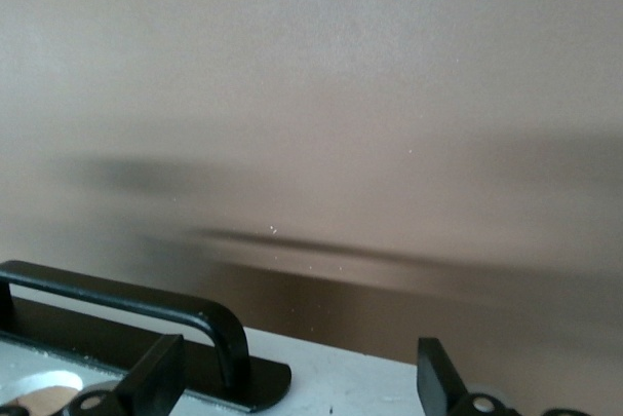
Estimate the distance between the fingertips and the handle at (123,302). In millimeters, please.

My estimate: 100 mm.

